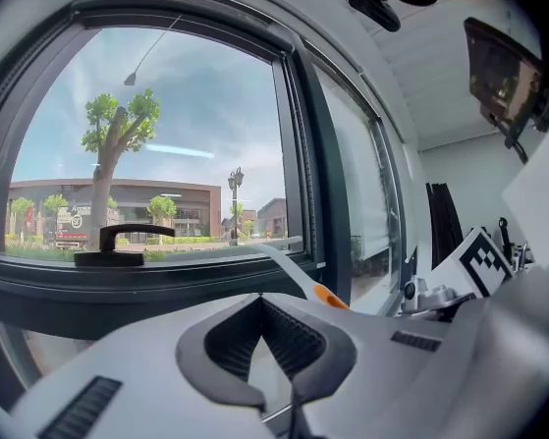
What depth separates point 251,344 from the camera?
0.280 feet

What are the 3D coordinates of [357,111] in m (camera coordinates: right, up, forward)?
(0.999, 1.254, 1.419)

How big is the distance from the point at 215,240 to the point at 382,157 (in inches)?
82.27

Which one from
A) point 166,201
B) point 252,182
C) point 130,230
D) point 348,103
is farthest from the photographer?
point 348,103

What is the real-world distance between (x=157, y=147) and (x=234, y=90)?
0.29 metres

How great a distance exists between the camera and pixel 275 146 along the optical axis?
0.42 m

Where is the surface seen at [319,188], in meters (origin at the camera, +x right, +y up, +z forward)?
(0.111, 0.077, 0.357)

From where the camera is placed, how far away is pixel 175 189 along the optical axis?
260mm

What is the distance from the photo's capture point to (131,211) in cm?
20.5

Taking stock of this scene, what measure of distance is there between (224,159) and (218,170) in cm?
3.3

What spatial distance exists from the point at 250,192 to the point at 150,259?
10.29 inches

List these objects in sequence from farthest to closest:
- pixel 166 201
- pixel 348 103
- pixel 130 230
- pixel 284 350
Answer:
pixel 348 103, pixel 166 201, pixel 130 230, pixel 284 350

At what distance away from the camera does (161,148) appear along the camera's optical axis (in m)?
0.24

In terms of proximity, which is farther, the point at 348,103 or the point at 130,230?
the point at 348,103

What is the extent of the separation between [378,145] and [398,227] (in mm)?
1041

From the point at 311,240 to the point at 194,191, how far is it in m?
0.28

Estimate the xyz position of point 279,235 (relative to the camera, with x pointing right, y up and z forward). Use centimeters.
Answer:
(1.3, -4.2, 39.3)

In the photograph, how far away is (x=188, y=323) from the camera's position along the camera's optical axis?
0.06 meters

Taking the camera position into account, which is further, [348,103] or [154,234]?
[348,103]

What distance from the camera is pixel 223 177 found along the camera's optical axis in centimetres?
32.3

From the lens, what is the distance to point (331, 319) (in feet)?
0.22

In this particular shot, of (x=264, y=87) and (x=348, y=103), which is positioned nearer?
(x=264, y=87)

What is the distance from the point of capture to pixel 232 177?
1.103ft
